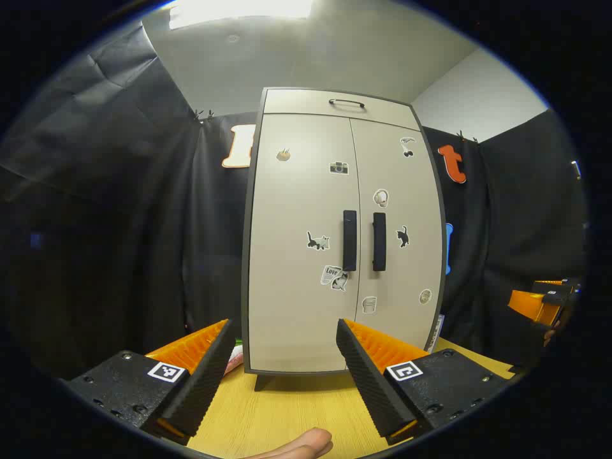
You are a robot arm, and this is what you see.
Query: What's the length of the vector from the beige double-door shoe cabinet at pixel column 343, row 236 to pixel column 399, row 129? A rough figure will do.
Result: Close to 409 millimeters.
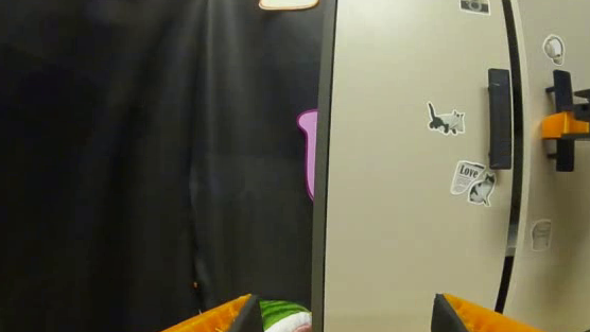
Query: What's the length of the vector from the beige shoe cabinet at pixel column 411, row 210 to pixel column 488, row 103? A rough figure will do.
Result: Close to 190 millimeters.
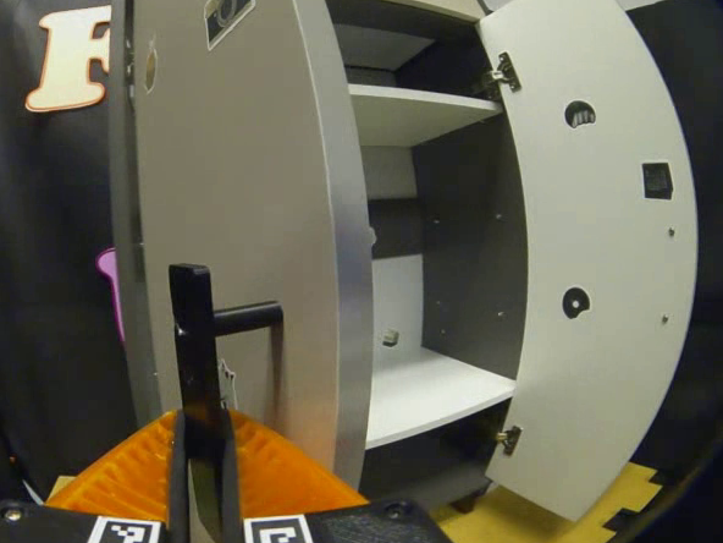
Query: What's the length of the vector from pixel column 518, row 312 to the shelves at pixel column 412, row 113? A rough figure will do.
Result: Close to 202 millimeters.
